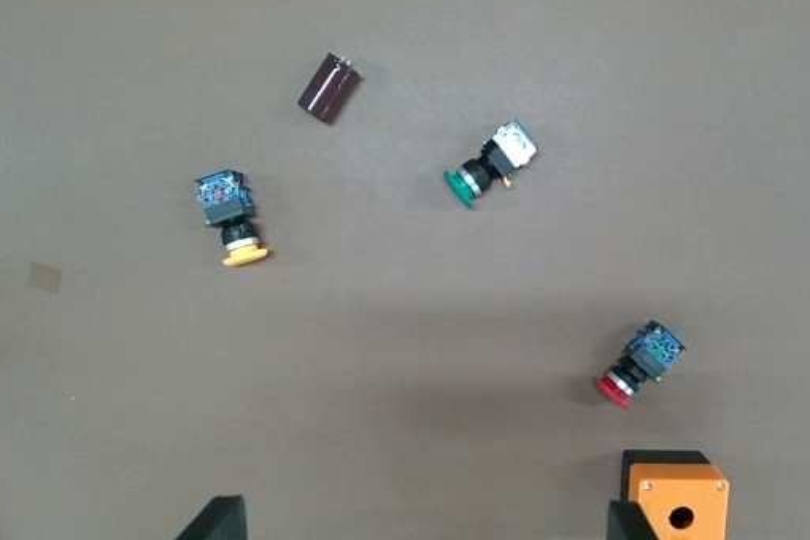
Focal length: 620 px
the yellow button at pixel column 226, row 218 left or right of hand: Left
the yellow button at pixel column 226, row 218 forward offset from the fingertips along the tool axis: 37.4 cm
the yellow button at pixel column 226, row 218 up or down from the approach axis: Up
